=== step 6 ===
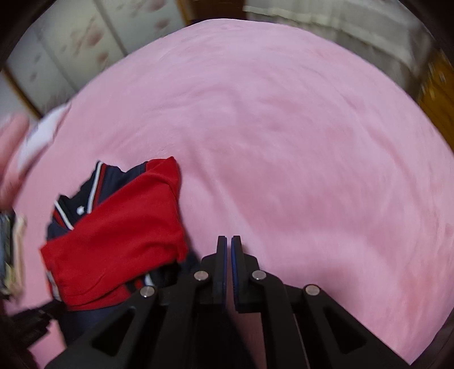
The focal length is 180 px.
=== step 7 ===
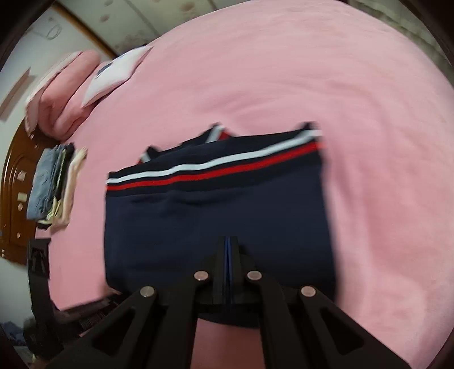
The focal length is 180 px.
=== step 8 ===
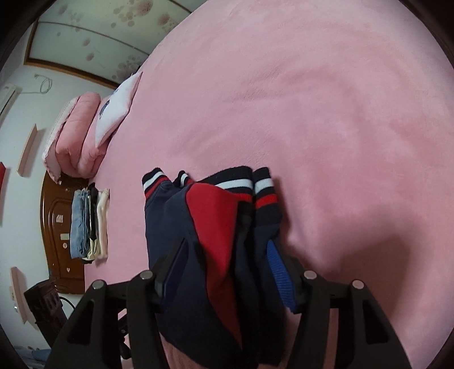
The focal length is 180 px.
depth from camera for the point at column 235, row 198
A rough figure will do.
12 cm
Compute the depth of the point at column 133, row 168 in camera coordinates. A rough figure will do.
38 cm
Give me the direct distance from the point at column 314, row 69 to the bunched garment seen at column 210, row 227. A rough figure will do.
18 cm
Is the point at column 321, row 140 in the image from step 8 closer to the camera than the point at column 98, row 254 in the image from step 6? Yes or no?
yes
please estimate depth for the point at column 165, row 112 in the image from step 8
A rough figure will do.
32 cm
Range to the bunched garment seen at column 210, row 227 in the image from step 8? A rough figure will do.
12 cm
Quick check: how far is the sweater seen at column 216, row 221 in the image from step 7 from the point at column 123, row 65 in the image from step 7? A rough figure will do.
94 cm
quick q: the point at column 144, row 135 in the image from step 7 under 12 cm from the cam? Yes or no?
no
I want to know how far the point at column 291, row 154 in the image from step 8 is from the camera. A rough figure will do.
13 cm
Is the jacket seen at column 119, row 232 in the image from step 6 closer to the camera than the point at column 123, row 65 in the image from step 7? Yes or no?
yes
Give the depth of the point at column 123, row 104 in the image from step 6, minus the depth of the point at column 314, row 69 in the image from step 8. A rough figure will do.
20 cm
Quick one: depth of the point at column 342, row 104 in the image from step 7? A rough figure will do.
16 cm
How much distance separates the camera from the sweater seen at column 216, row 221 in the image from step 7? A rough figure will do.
16 cm
